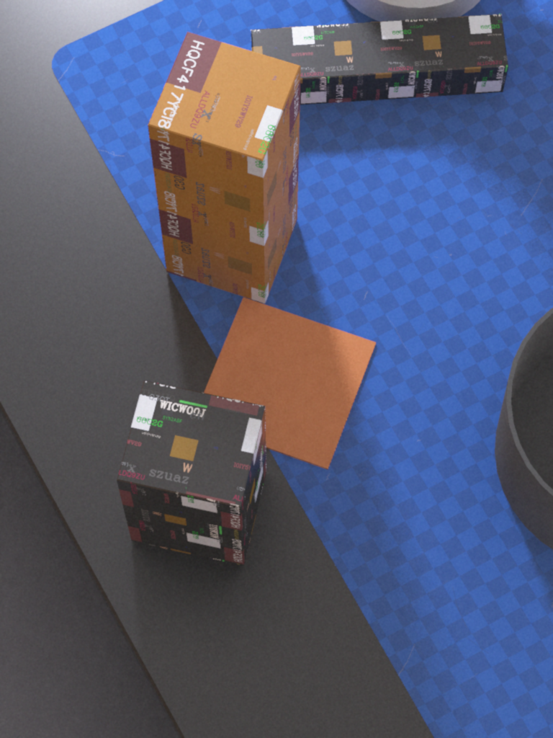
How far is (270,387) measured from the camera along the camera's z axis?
1.318 meters

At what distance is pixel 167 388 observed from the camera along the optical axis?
1.182 meters

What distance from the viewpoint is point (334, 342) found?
1.330m

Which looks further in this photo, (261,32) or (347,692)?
(261,32)

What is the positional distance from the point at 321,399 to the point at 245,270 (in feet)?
0.338

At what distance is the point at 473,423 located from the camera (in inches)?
51.61

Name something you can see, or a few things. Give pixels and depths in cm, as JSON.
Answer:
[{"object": "box", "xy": [227, 165], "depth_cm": 116.8}]

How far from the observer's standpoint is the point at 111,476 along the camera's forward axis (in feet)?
4.257

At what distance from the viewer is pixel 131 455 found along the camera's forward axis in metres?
1.166

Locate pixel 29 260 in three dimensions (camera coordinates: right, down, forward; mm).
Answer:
(-176, -77, 1357)

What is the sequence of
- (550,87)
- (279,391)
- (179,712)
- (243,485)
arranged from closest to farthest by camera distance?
(243,485), (179,712), (279,391), (550,87)

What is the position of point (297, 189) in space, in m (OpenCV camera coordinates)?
(0.015, -0.124, 1.324)

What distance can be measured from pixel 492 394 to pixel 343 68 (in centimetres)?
26.0

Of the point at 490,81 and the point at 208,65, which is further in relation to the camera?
the point at 490,81

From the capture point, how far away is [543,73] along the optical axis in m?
1.413

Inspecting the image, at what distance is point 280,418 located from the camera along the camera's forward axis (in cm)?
131.0

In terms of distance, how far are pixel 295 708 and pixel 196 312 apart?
288 mm

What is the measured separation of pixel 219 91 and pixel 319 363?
0.786 feet
